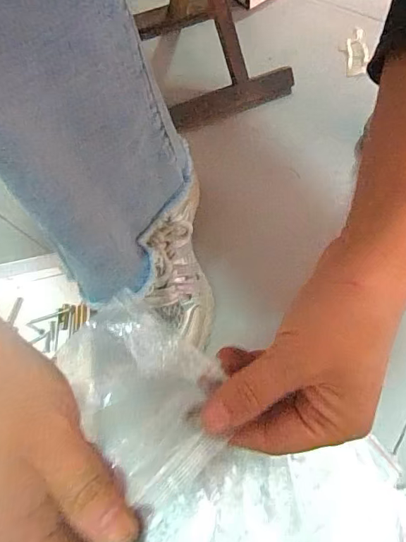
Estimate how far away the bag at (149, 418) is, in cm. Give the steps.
Opposite edges: (93, 314), (199, 474)
Actual size ≈ 9.4 cm
Apparent size = sqrt((199 - 93)^2 + (474 - 314)^2) = 192 px
Focal length ≈ 420 px
Distance from the camera = focal length * actual size / apparent size = 420 * 9.4 / 192 = 20.6 cm
